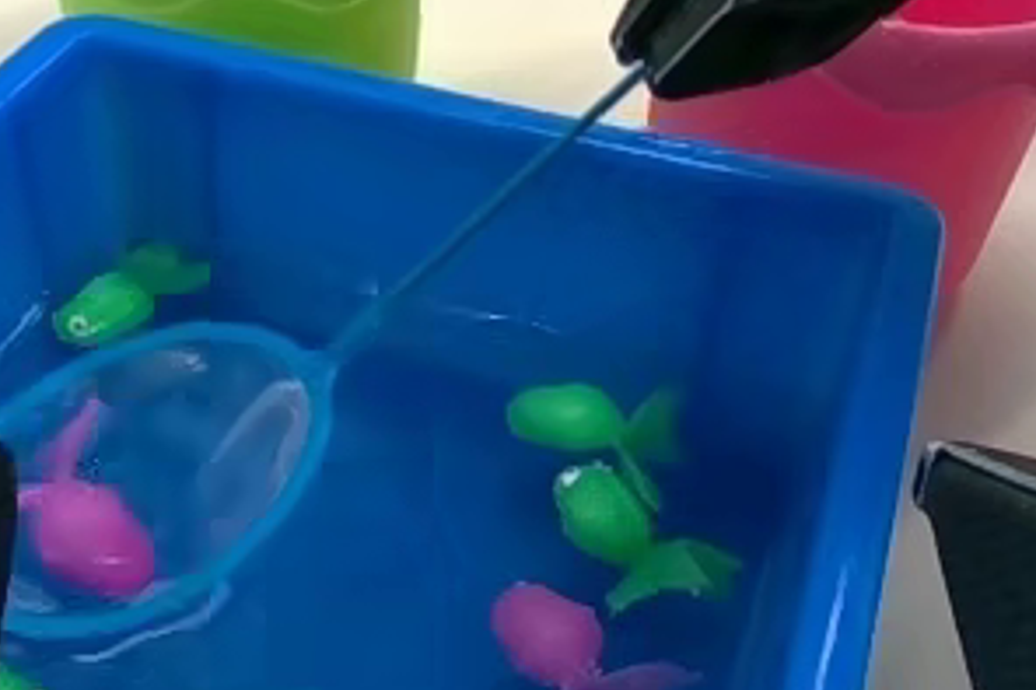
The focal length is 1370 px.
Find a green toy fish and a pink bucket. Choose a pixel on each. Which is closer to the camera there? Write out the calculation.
Green toy fish: at (110, 302), depth ≈ 30.7 cm
Pink bucket: at (929, 106), depth ≈ 25.4 cm
Depths: 25.4 < 30.7
Closer: pink bucket
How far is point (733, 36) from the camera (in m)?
0.224
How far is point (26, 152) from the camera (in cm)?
28.4
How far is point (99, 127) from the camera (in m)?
0.299
